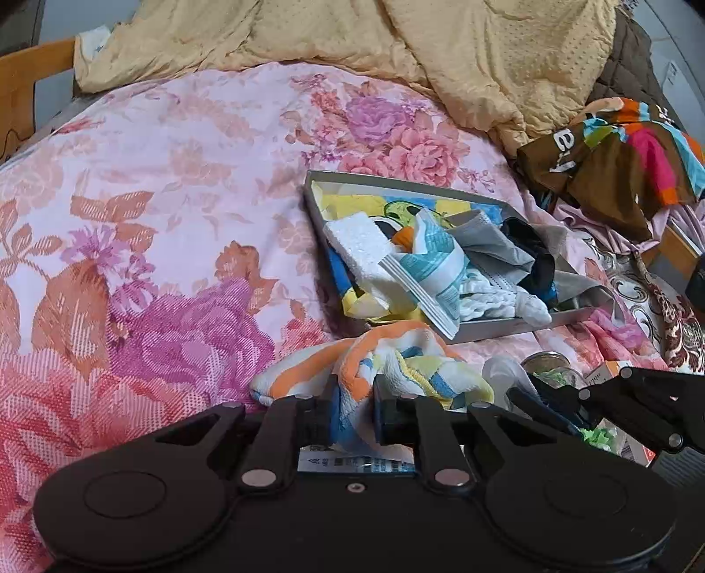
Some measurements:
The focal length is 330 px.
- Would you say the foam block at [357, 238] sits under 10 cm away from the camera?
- No
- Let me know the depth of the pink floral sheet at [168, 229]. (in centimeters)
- 18.9 cm
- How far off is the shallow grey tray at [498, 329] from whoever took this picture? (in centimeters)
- 28.0 cm
